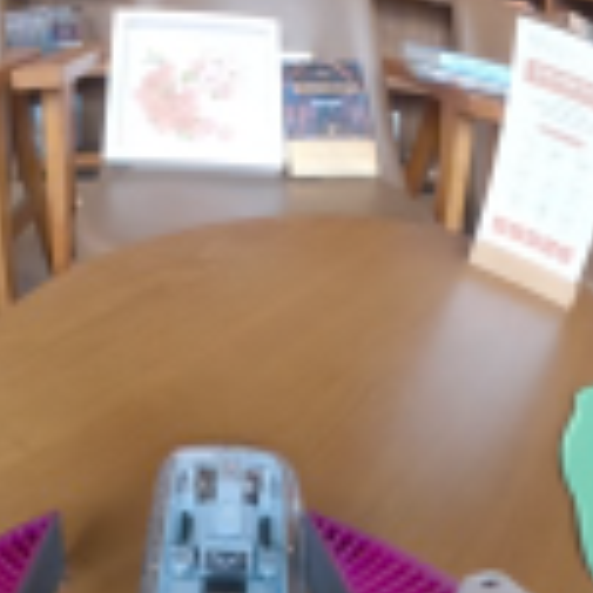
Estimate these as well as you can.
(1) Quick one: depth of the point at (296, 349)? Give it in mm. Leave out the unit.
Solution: 309
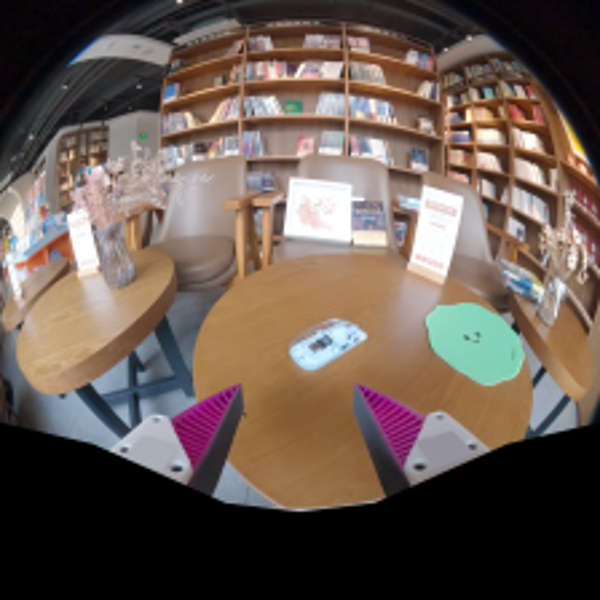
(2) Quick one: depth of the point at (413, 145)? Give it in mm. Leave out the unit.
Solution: 1691
